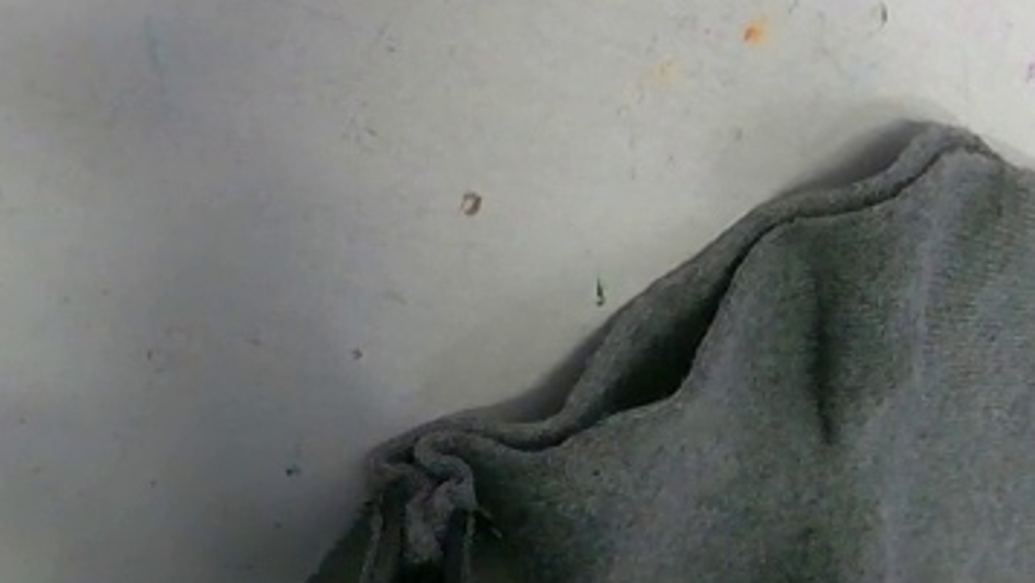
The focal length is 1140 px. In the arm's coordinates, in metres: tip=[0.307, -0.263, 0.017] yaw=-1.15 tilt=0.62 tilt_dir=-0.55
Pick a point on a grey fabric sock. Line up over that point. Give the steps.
Grey fabric sock: pixel (949, 375)
Going straight down, the gripper lands at: (402, 497)
Error right in the picture ≈ 0.099 m
Error up in the picture ≈ -0.004 m
Picture right, in the arm's axes = (cos(yaw), sin(yaw)) = (cos(-1.15), sin(-1.15)) = (0.408, -0.913)
Picture up, in the arm's axes = (-sin(yaw), cos(yaw)) = (0.913, 0.408)
Move = error right * picture right + error up * picture up = 0.099 * (0.408, -0.913) + (-0.004) * (0.913, 0.408) = (0.037, -0.092) m
Goal = tip + move = (0.307, -0.263) + (0.037, -0.092) = (0.344, -0.355) m
Distance to move = sqrt(0.037^2 + (-0.092)^2) = 0.099 m
Already lined up (within 0.02 m)? 0.099 >= 0.02, so no
